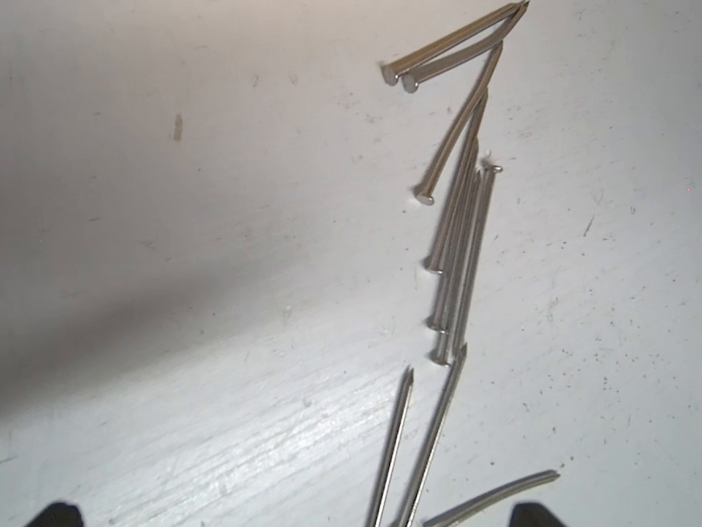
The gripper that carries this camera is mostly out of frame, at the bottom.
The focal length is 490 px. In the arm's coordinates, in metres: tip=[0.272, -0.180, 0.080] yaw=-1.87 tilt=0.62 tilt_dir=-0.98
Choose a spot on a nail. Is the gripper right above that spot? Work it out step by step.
Nail: pixel (407, 379)
Spot straight below the gripper: (215, 413)
Gap right in the picture ≈ 0.074 m
Gap up in the picture ≈ 0.004 m
Picture right, in the arm's axes = (cos(yaw), sin(yaw)) = (cos(-1.87), sin(-1.87)) = (-0.295, -0.956)
Picture up, in the arm's axes = (-sin(yaw), cos(yaw)) = (0.956, -0.295)
Move = gap right × picture right + gap up × picture up = 0.074 × (-0.295, -0.956) + 0.004 × (0.956, -0.295) = (-0.018, -0.072) m
Target = tip + move = (0.272, -0.180) + (-0.018, -0.072) = (0.254, -0.252) m
Length of the move = √((-0.018)² + (-0.072)²) = 0.074 m
Lined up (within 0.02 m)? 0.074 ≥ 0.02, so no
